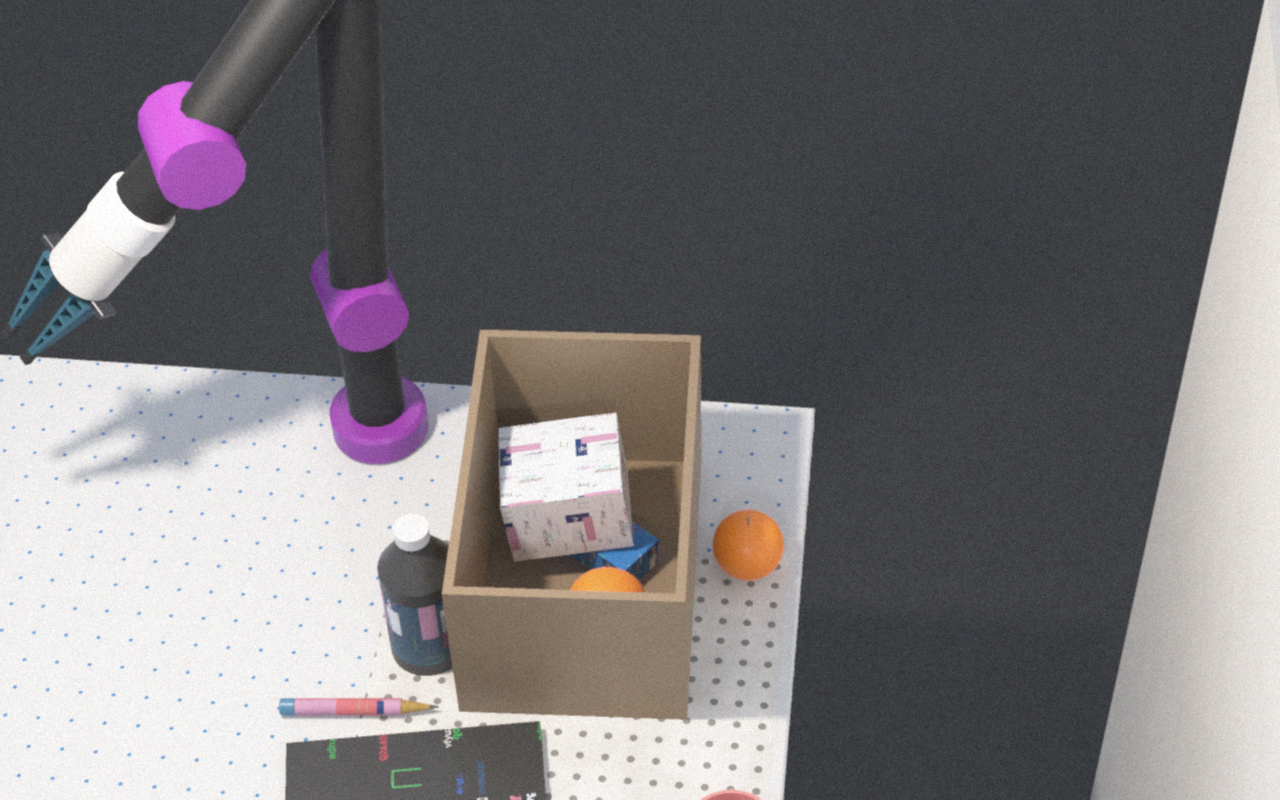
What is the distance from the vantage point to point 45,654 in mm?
2109

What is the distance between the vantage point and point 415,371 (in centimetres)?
326.4

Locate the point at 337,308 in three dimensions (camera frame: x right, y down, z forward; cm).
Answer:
(-27.0, -8.2, 209.8)

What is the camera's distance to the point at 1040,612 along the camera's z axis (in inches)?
116.56

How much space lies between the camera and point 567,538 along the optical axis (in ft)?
6.912

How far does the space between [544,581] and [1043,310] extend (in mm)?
1370

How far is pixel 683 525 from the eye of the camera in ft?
6.469

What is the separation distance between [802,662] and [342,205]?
1118mm

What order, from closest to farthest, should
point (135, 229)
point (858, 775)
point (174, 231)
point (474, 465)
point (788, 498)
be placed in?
point (135, 229) < point (474, 465) < point (788, 498) < point (858, 775) < point (174, 231)

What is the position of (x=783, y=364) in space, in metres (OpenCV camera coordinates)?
(0.199, -0.049, 3.256)

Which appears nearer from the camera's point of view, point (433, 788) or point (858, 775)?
point (433, 788)

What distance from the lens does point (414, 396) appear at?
2.260 meters

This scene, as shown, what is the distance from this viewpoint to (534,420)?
2.206 meters

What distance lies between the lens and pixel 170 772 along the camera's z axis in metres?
2.022

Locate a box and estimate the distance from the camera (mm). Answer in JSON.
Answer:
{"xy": [564, 487], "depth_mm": 2078}

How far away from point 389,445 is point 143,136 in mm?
449

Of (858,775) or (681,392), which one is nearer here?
(681,392)

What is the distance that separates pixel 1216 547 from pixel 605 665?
1.701 feet
